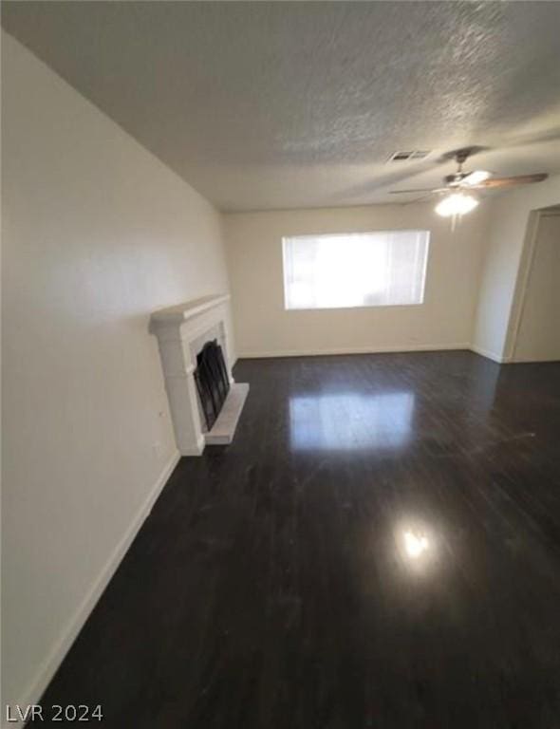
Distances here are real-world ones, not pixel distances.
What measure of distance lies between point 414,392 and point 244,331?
2.96 m

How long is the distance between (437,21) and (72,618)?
2890mm

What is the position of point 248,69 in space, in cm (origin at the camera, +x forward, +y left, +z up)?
(139, 15, 137)

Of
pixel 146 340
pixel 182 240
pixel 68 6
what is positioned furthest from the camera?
pixel 182 240

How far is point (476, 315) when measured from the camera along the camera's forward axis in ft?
16.8

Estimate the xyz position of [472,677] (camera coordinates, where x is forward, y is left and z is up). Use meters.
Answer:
(1.14, -0.73, -1.20)

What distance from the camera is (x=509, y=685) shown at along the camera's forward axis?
1117 mm

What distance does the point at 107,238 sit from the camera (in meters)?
1.71

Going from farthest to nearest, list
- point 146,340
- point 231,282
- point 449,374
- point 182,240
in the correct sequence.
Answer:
point 231,282
point 449,374
point 182,240
point 146,340

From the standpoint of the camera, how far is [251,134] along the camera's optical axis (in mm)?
2043

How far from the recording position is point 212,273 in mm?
4008

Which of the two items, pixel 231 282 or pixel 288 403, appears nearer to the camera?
pixel 288 403

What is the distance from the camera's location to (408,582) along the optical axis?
1502mm

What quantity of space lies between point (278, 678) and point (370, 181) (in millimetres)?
4070

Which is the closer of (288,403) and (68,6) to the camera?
(68,6)

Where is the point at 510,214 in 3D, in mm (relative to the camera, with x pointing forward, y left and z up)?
(4250, -3268, 2123)

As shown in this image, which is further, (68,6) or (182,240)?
(182,240)

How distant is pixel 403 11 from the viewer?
3.64 feet

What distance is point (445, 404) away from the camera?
3.37 m

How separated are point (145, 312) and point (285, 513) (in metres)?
1.68

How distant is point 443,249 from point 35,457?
221 inches

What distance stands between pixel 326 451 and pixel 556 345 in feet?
14.3

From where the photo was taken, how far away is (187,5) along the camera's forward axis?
3.37ft
